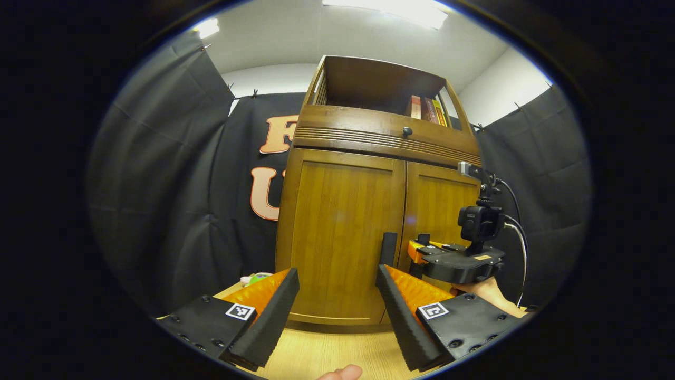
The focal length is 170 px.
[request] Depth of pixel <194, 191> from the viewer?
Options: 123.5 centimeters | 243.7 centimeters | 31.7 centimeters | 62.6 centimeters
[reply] 62.6 centimeters
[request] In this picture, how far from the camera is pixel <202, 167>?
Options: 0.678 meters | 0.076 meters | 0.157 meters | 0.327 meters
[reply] 0.678 meters
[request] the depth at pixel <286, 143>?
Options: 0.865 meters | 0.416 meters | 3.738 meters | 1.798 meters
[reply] 0.865 meters
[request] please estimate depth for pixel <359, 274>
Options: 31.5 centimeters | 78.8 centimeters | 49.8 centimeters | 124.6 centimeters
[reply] 31.5 centimeters
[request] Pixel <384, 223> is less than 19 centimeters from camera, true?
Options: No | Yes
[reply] No
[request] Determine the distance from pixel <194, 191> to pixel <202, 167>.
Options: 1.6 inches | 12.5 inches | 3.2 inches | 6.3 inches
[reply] 6.3 inches
